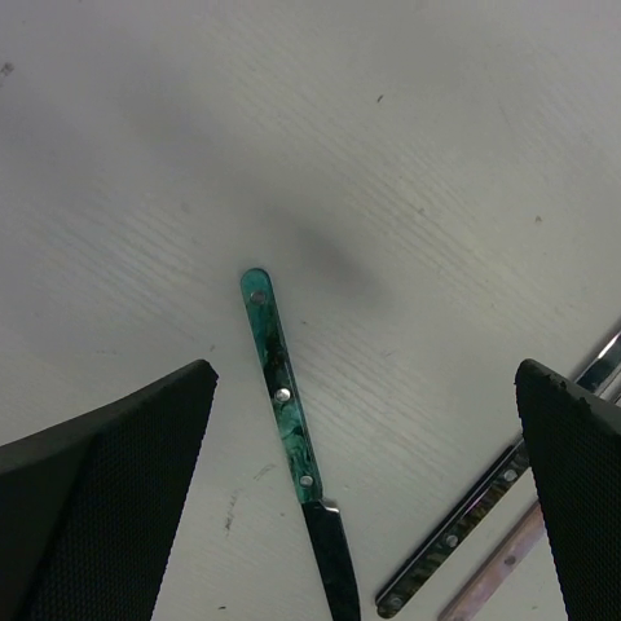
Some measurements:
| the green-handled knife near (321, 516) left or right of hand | left |
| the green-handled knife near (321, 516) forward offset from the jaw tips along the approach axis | 1 cm |
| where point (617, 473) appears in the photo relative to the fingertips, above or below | below |
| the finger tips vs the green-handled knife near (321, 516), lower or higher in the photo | higher |
